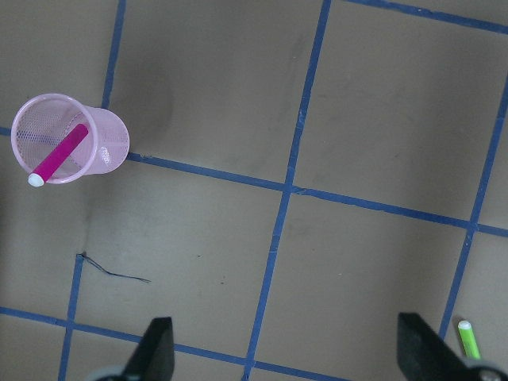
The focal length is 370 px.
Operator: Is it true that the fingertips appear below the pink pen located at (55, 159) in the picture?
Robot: Yes.
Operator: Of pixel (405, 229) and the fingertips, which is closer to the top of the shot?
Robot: Pixel (405, 229) is closer to the top edge than the fingertips.
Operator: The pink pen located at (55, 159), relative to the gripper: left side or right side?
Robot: The pink pen located at (55, 159)? left.
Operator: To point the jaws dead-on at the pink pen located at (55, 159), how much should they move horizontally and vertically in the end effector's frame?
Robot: It's 0.210 meters left and 0.066 meters up in the gripper's frame.
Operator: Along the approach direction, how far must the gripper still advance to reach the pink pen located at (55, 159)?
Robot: 0.212 meters forward.
